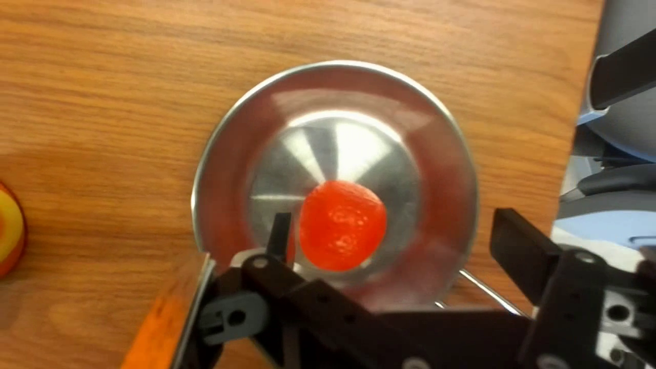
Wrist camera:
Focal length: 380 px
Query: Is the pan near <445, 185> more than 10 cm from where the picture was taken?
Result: yes
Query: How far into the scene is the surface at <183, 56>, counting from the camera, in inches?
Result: 7.9 in
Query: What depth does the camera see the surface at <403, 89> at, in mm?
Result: 187 mm
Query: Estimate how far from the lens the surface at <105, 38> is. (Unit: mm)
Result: 197 mm
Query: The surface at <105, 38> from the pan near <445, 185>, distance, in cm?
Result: 19.7 cm
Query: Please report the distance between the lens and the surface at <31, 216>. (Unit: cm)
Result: 20.6 cm
